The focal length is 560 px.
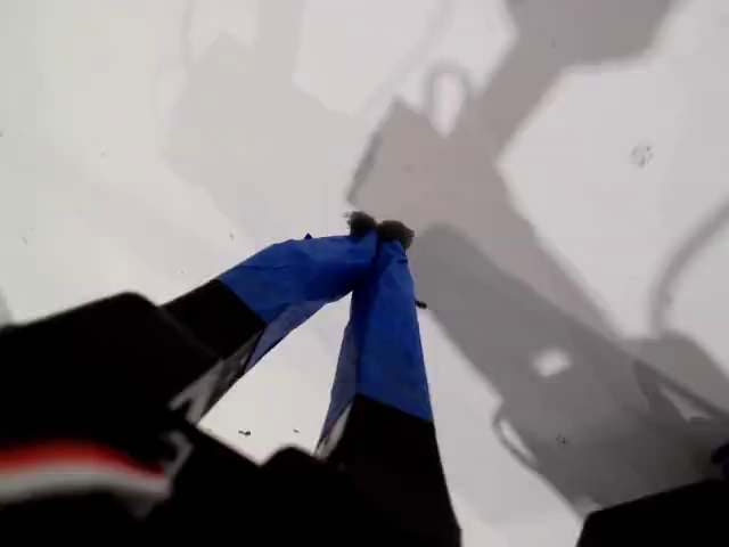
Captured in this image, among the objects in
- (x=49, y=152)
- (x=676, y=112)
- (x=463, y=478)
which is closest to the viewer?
(x=676, y=112)

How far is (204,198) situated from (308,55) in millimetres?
95

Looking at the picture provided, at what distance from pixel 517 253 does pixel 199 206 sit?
0.165 metres

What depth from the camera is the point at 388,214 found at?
22.0cm

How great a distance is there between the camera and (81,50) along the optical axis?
0.988 feet

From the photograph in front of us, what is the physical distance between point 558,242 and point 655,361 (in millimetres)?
48

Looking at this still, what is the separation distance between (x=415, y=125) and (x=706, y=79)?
90mm

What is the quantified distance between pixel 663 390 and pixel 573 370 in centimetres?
2.8

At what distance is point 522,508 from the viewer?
0.218 meters

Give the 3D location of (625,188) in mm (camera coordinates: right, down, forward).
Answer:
(81, -26, 172)

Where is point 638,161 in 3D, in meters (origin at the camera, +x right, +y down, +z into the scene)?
(0.083, -0.034, 0.168)

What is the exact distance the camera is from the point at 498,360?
0.209 meters

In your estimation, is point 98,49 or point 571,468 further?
point 98,49

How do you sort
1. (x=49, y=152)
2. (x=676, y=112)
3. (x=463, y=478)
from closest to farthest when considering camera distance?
(x=676, y=112), (x=463, y=478), (x=49, y=152)

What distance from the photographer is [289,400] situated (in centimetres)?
28.0

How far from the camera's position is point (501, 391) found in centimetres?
21.1

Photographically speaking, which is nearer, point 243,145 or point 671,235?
point 671,235

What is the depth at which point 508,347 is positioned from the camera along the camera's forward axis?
0.206 meters

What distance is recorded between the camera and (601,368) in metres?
0.190

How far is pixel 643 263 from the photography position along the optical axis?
6.90 inches

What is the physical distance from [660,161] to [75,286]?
1.194 ft

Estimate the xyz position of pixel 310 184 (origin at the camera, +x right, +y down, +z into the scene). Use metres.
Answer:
(-0.021, -0.038, 0.237)

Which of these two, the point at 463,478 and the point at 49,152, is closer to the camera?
the point at 463,478
